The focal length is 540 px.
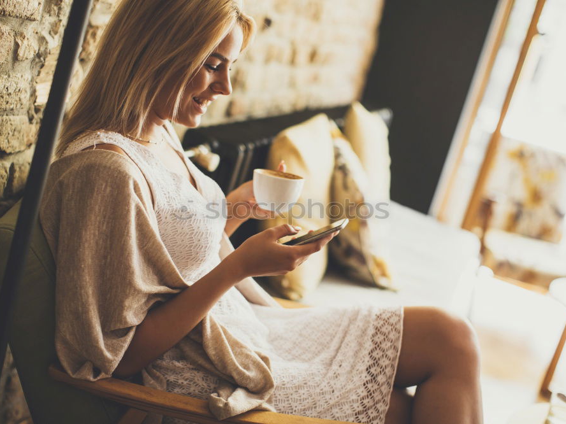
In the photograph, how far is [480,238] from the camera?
12.4 feet

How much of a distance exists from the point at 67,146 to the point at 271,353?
2.20 feet

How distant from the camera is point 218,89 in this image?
125 centimetres

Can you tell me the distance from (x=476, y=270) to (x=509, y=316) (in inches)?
23.7

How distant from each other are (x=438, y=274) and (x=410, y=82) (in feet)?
8.12

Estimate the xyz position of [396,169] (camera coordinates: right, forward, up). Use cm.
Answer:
(99, 469, 37)

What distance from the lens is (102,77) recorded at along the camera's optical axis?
1134 millimetres

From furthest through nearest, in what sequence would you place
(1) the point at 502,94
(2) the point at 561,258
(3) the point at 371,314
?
(1) the point at 502,94 → (2) the point at 561,258 → (3) the point at 371,314

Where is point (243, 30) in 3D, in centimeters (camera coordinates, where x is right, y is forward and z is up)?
(-9, 128, 43)

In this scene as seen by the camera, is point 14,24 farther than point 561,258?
No

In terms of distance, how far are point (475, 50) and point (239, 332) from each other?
3.68 meters

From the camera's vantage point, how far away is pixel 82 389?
3.44 feet

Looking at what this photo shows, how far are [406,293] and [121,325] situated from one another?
1465mm

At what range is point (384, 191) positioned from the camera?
112 inches

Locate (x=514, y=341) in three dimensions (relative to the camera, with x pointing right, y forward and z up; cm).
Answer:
(142, 331, -79)

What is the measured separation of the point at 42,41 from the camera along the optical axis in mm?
1203

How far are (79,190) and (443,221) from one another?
13.6ft

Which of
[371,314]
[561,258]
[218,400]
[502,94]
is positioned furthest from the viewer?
[502,94]

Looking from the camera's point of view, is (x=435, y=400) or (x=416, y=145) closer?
(x=435, y=400)

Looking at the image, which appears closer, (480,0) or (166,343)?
(166,343)

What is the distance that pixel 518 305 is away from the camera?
3863mm

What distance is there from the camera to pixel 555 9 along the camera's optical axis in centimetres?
409

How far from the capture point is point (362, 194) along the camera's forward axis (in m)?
2.17
